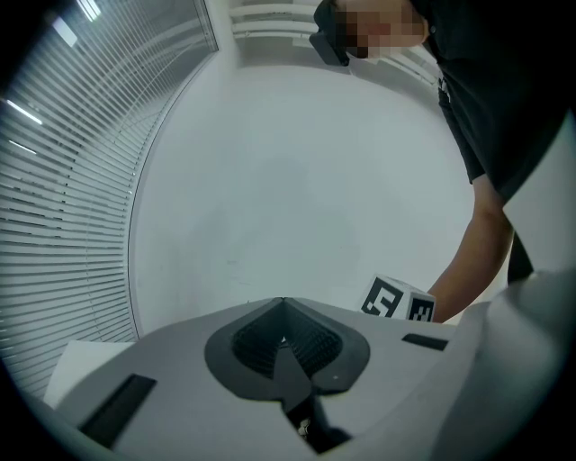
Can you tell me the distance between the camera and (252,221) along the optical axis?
2.105ft

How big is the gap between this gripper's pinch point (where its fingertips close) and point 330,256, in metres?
0.571

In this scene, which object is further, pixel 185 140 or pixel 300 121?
pixel 300 121

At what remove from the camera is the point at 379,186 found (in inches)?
26.24

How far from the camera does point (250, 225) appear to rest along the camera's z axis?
641mm

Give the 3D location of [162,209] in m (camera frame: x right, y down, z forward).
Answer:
(-0.586, -0.097, 0.502)

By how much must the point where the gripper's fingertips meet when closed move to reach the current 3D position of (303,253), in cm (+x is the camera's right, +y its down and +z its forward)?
(7.1, 6.0, 52.8)

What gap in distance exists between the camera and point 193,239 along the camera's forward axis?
630 mm

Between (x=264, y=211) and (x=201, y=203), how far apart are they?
13.60 inches

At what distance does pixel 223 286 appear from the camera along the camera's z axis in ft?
2.049

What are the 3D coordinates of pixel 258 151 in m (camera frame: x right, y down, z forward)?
(-0.153, -0.422, 0.664)

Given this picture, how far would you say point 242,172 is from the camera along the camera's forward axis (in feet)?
2.147

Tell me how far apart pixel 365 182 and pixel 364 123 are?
462 mm

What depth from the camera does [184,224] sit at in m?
0.626

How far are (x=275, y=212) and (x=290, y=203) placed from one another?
0.082 metres

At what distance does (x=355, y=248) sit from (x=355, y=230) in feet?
0.286

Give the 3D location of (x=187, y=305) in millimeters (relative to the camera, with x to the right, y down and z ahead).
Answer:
(-571, 436, 617)

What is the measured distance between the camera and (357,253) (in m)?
0.640

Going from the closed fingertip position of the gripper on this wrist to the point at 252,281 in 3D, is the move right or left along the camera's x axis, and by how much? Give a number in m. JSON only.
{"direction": "left", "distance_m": 0.177}

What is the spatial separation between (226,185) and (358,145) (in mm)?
795

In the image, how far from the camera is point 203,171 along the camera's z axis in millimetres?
650

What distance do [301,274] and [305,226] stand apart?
0.231 m

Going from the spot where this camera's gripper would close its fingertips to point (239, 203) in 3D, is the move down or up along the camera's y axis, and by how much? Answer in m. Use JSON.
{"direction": "up", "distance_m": 0.186}
